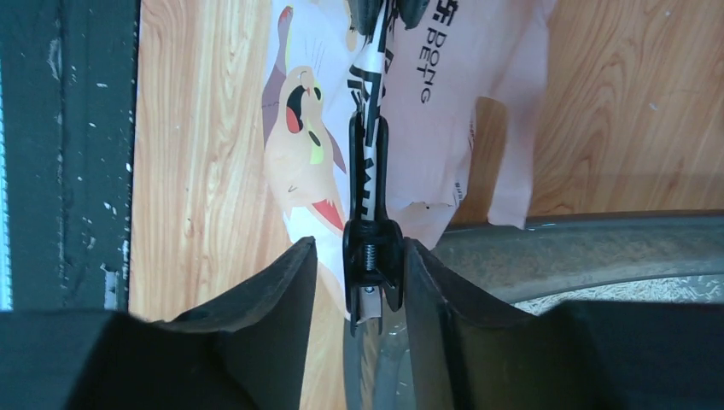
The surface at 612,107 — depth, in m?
0.276 meters
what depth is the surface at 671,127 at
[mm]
275 millimeters
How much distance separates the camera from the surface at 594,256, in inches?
8.5 inches
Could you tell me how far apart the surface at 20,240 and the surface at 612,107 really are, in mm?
534 millimeters
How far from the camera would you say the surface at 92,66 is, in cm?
30.6 centimeters
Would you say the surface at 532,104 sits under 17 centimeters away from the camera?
nope
